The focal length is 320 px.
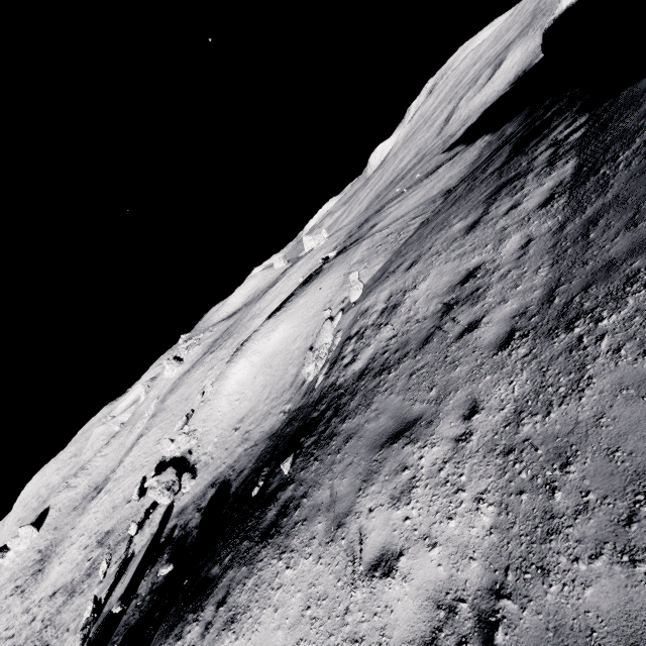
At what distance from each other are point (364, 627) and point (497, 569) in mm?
1787

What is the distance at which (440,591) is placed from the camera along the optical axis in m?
3.44

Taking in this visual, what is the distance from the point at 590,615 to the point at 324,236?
55228 millimetres

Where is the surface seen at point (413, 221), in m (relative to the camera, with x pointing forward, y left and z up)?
(15.25, -4.27, 4.79)

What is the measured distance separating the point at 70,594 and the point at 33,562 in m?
24.8

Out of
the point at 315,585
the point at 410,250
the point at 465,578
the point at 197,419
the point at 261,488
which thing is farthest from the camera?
the point at 197,419

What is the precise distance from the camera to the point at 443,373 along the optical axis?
579 cm

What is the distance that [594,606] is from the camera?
7.95 feet

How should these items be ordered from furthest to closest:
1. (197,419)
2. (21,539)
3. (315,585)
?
(21,539) → (197,419) → (315,585)

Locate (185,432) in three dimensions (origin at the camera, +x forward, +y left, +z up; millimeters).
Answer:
(19406, 8278, -6580)

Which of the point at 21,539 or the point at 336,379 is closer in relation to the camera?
the point at 336,379

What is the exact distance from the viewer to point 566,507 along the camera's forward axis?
2975 millimetres

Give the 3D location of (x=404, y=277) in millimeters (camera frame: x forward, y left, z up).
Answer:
(10250, -2579, 1457)

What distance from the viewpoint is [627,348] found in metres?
3.38

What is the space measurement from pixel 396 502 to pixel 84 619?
59.9ft

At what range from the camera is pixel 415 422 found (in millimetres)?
5426

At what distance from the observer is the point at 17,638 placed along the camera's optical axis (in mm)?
26438

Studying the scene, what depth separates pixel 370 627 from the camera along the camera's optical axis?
3.74 metres

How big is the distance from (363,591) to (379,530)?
28.0 inches

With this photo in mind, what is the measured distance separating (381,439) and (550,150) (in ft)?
30.0

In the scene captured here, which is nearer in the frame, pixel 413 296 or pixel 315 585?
pixel 315 585

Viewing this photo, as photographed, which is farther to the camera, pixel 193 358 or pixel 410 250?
pixel 193 358

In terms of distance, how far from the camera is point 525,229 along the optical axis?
22.9 ft
